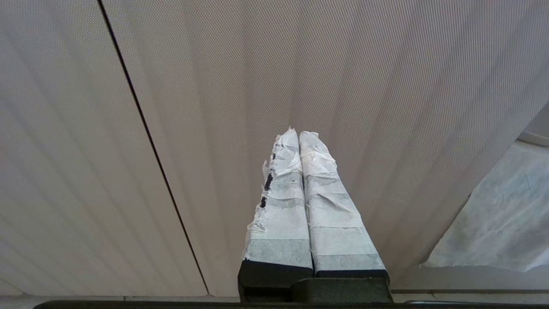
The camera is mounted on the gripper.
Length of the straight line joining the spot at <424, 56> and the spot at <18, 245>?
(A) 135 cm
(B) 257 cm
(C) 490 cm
(A)
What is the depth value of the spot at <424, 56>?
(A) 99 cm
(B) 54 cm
(B)
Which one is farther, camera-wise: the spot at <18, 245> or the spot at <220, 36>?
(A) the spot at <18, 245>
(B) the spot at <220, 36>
(A)
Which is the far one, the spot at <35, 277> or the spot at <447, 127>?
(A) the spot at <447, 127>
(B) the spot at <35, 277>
(B)
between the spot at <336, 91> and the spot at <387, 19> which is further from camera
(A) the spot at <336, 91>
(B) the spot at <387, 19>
(A)
